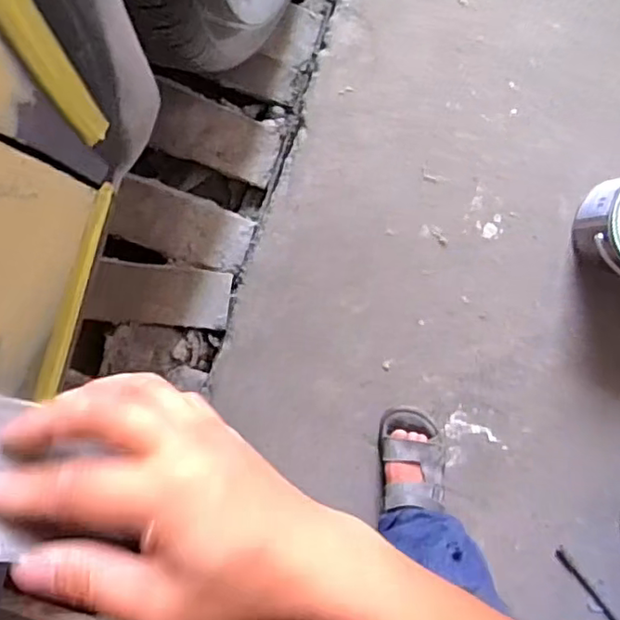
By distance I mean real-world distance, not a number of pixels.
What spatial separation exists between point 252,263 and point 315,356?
0.191m

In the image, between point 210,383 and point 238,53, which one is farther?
point 210,383

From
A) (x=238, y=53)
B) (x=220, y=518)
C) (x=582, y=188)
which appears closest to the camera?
(x=220, y=518)

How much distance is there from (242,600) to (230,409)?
80.5 centimetres

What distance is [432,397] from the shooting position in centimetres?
101.9

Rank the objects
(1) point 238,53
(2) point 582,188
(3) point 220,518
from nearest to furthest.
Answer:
(3) point 220,518 < (1) point 238,53 < (2) point 582,188

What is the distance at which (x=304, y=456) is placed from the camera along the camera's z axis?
1.032 m

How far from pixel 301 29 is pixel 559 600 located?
1.063 metres

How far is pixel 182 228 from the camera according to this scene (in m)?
1.083

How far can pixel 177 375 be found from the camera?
1.093 meters

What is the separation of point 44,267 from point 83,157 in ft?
0.335

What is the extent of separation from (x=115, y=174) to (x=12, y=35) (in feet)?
0.791

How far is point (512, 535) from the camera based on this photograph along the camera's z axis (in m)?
1.024

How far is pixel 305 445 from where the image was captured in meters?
1.033

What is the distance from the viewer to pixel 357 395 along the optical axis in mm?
1028

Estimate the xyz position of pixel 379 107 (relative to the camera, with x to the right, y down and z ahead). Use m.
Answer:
(0.114, -0.332, 0.981)

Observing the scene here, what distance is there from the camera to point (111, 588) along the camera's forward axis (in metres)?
0.242

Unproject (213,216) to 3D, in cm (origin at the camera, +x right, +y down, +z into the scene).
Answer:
(-16.6, -16.3, 107.6)

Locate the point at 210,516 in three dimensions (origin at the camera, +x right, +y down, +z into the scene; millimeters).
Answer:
(-38, 81, 243)

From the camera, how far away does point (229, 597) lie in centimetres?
23.9

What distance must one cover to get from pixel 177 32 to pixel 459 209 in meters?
0.529

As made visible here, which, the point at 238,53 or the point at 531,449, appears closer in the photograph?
the point at 238,53

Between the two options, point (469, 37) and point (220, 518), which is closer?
point (220, 518)
